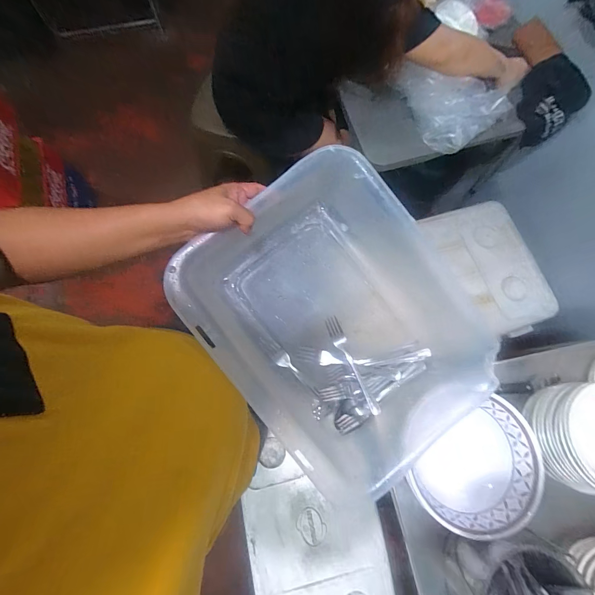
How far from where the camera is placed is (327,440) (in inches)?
19.93

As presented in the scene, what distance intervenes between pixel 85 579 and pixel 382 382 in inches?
17.94

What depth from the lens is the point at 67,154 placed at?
119.8 centimetres

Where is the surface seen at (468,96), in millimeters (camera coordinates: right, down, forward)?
(416, -488, 758)

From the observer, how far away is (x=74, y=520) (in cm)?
17.9

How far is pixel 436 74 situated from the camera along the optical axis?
780mm

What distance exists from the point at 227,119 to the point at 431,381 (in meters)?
1.050

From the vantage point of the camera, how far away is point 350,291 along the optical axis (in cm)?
54.3

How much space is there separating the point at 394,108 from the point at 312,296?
2.187 ft

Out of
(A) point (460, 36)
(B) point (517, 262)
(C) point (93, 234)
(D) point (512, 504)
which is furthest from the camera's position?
(B) point (517, 262)

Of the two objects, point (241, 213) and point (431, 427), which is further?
point (431, 427)

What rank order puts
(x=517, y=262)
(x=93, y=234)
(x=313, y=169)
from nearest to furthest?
(x=93, y=234) < (x=313, y=169) < (x=517, y=262)

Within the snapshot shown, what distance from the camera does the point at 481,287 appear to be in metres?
1.070

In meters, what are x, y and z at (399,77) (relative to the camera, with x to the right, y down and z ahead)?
(0.271, -0.584, 0.828)

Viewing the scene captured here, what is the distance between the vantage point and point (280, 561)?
31.93 inches

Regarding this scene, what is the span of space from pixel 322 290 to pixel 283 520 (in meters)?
0.685

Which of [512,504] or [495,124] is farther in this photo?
[495,124]

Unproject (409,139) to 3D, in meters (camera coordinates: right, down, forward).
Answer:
(0.304, -0.426, 0.843)

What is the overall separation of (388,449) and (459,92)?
821 millimetres

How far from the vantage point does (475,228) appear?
1109 mm

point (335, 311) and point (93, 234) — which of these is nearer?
point (93, 234)

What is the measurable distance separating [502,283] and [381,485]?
926mm

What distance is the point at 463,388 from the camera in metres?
0.468
